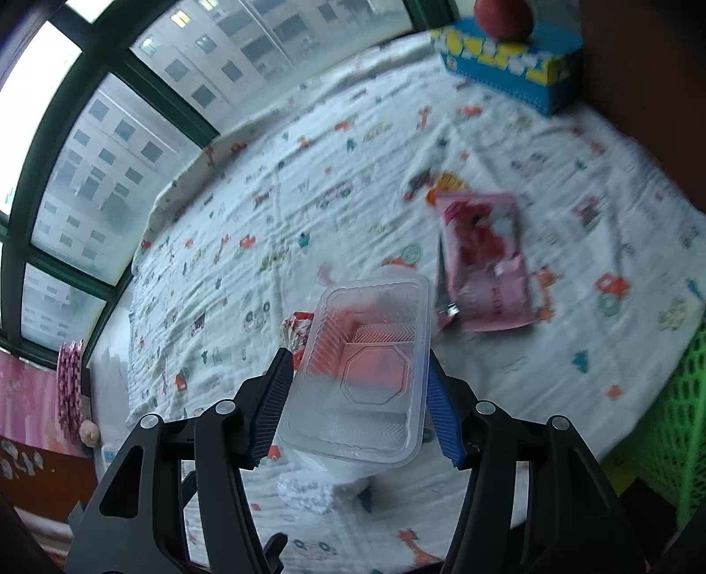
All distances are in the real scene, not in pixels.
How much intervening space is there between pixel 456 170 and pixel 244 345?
1.060 ft

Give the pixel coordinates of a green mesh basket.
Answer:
[675,424]

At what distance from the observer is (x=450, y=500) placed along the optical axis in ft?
0.512

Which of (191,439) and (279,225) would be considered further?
(279,225)

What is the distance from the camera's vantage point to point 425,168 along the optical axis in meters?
0.284

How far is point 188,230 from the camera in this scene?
498 millimetres

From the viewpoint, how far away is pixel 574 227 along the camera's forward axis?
0.620ft

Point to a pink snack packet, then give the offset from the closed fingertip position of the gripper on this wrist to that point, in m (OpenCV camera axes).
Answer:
(485, 269), offset (0.106, -0.050, 0.077)

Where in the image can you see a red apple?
(503, 16)

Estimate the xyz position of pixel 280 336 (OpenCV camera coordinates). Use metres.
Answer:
(-0.083, 0.057, 0.290)

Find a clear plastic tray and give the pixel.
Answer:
(366, 366)

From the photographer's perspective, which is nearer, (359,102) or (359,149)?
(359,149)

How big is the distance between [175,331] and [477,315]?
453 mm

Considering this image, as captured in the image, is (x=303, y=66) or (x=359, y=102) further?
(x=303, y=66)

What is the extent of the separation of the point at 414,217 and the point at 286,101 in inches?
17.25

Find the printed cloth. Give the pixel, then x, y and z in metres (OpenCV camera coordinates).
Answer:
[264, 220], at (-0.134, -0.096, 0.380)

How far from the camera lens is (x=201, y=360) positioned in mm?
338

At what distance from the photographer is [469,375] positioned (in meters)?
0.196

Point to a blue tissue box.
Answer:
(507,71)

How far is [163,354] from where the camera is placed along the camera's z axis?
387mm

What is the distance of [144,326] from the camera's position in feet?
1.538

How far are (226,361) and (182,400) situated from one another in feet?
0.421

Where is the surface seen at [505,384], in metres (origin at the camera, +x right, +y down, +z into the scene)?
(0.117, 0.077, 0.178)
